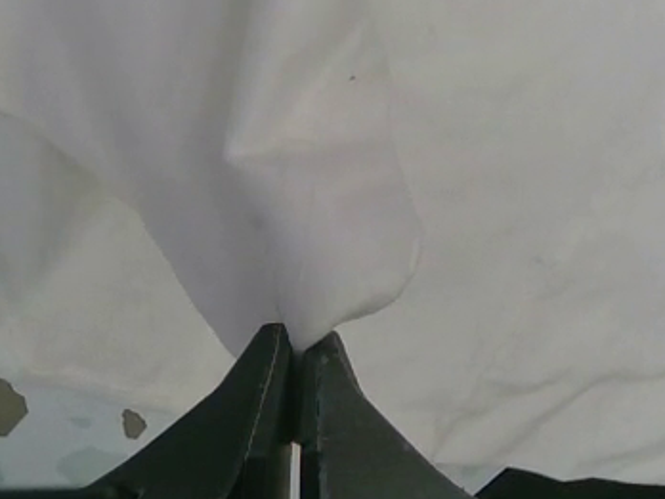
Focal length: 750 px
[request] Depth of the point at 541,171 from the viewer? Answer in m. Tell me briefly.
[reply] The camera sees the point at 541,171 at a depth of 0.263 m.
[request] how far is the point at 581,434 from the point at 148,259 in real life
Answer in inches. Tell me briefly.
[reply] The distance from the point at 148,259 to the point at 581,434 is 8.7 in.
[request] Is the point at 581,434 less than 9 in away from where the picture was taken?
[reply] Nope
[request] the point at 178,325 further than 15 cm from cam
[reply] Yep
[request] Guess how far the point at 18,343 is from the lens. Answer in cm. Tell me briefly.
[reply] The z-distance from the camera to the point at 18,343 is 22.5 cm.
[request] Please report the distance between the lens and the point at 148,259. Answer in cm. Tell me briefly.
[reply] The point at 148,259 is at a depth of 22.6 cm.
